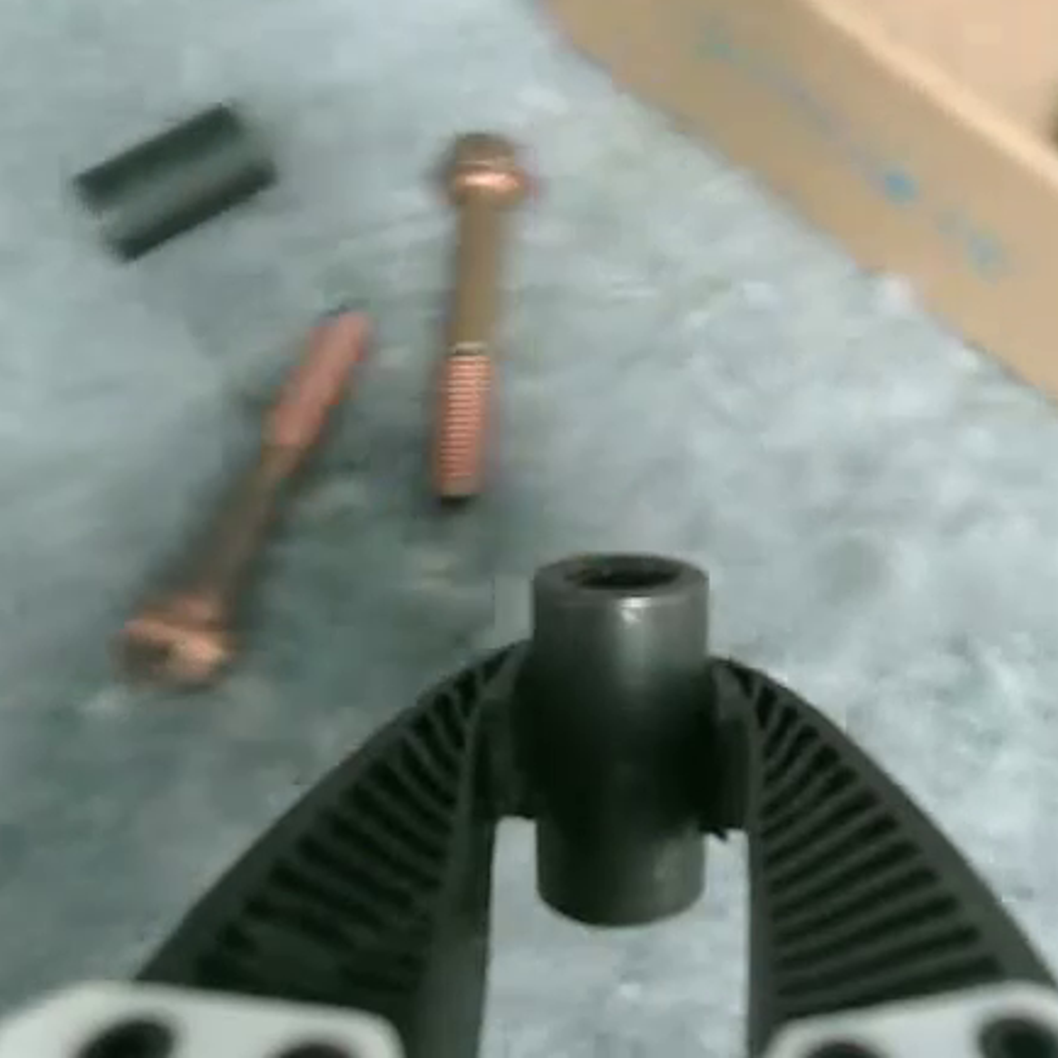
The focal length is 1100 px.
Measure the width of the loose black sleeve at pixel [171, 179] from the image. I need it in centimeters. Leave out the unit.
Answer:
1.9
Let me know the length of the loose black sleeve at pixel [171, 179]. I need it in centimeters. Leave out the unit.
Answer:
3.4
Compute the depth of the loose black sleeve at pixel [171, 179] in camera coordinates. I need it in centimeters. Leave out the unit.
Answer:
20.8
